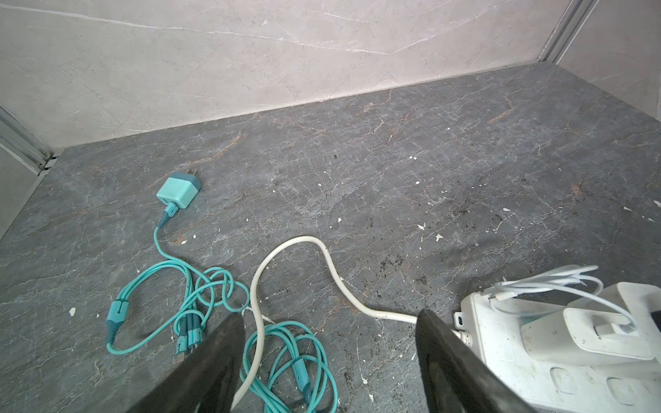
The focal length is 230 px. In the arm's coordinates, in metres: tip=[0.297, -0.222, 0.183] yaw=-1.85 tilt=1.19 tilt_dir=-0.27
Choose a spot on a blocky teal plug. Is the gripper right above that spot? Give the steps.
Blocky teal plug: pixel (177, 192)
Where the gripper would land: (335, 376)
Gap right in the picture ≈ -0.229 m
Gap up in the picture ≈ 0.207 m
Picture right, in the arm's axes = (cos(yaw), sin(yaw)) = (cos(-1.85), sin(-1.85)) = (-0.276, -0.961)
Picture up, in the arm's axes = (-sin(yaw), cos(yaw)) = (0.961, -0.276)
Move = gap right × picture right + gap up × picture up = -0.229 × (-0.276, -0.961) + 0.207 × (0.961, -0.276) = (0.262, 0.163) m
Target = tip + move = (0.297, -0.222) + (0.262, 0.163) = (0.559, -0.059) m
Length of the move = √(0.262² + 0.163²) = 0.309 m
Lined up (within 0.02 m)? 0.309 ≥ 0.02, so no
